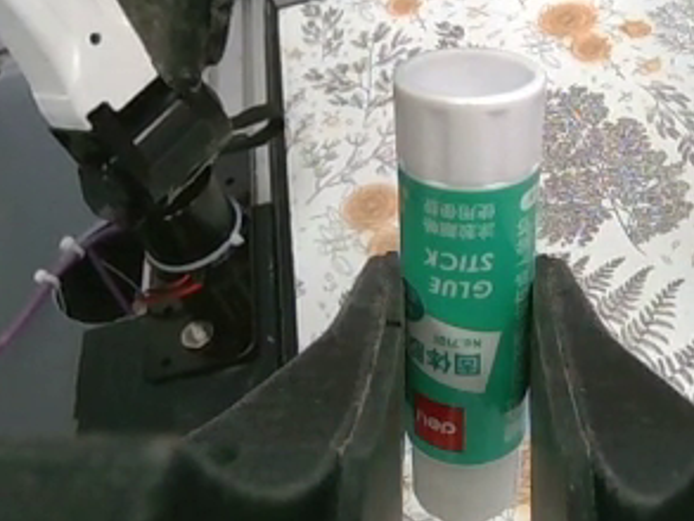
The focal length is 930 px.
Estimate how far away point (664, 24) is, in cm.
69.4
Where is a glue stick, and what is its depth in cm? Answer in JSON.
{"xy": [467, 100], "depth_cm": 11.3}
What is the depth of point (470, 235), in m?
0.121
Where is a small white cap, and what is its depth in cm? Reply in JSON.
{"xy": [463, 496], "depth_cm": 13.9}
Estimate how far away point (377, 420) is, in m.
0.087
